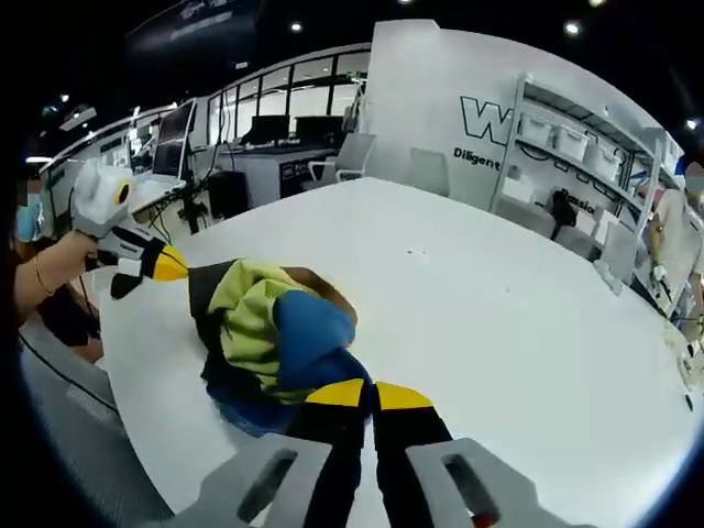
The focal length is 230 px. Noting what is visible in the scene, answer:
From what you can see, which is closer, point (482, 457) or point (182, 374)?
point (482, 457)

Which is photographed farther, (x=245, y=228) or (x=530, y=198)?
(x=530, y=198)

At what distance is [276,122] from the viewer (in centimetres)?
223.8

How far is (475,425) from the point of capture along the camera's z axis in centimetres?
20.1

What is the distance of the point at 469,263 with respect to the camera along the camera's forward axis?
494mm

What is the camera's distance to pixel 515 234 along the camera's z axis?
2.348 feet

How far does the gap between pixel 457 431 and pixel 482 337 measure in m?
0.162

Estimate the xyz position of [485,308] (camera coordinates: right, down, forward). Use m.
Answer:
(0.215, 0.060, 0.371)

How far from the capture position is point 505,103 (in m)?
1.589

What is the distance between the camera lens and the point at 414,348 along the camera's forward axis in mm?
292

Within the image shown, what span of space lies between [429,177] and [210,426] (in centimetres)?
210.2

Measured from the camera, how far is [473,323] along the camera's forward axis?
33.7 cm

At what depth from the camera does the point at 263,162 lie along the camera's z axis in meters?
1.892

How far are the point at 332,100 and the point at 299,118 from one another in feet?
1.906

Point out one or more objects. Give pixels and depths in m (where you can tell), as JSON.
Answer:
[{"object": "garment", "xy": [274, 330]}, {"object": "table", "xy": [496, 330], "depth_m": 0.326}]

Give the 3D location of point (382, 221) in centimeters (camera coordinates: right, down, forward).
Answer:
(4.8, -14.8, 63.4)

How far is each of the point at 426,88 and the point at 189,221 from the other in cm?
257.8
